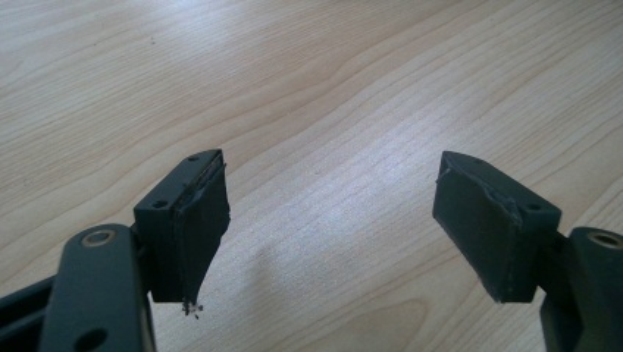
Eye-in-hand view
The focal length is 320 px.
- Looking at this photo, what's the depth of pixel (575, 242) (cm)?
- It's 6.6 cm away.
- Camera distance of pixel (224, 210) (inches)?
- 4.0 in.
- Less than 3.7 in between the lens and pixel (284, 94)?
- no
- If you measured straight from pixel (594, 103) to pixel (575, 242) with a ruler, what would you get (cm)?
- approx 16.4 cm
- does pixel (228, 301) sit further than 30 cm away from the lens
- no
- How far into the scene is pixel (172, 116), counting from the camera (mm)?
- Maybe 173 mm.
